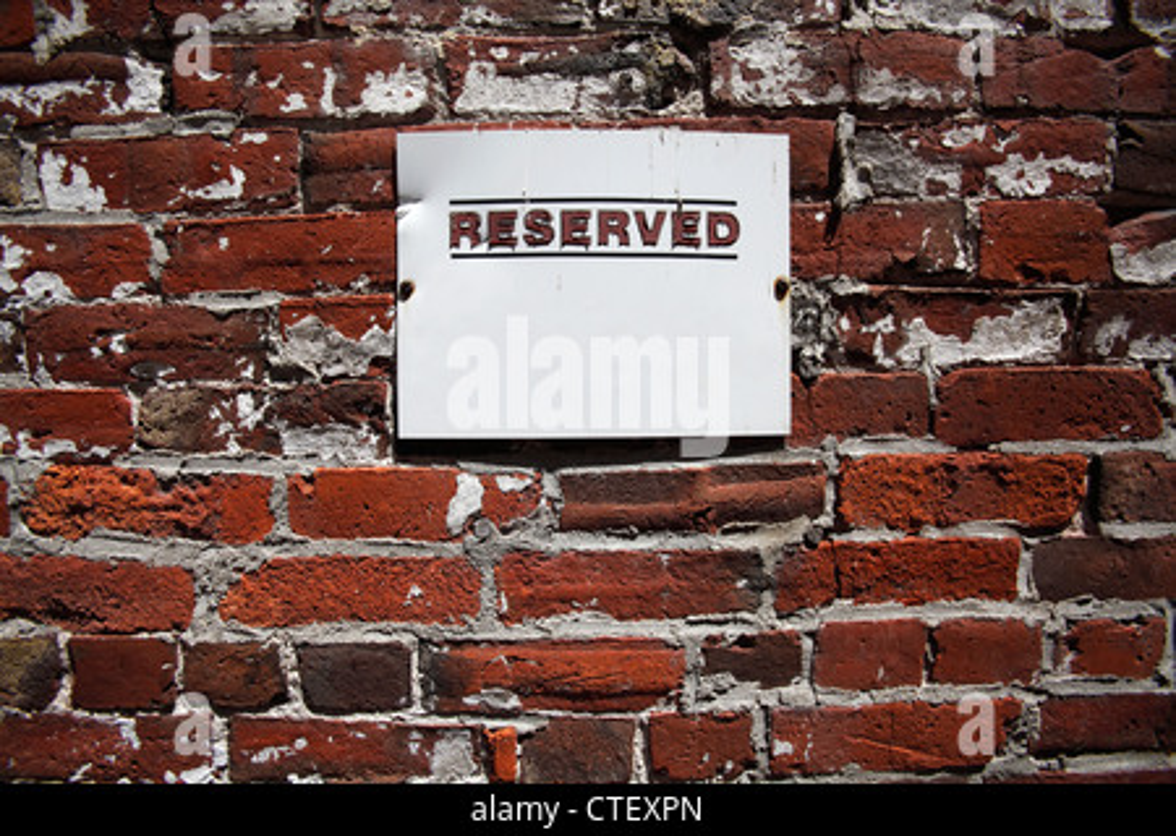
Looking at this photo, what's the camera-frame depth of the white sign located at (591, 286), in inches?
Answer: 25.1 inches
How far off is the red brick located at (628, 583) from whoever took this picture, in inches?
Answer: 25.6 inches
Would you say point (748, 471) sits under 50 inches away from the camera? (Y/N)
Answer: Y
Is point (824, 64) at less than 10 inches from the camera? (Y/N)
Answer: N
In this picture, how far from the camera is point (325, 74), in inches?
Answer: 25.3 inches
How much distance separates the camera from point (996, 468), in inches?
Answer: 25.9 inches
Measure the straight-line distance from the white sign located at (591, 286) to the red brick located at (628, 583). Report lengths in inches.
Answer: 9.1 inches
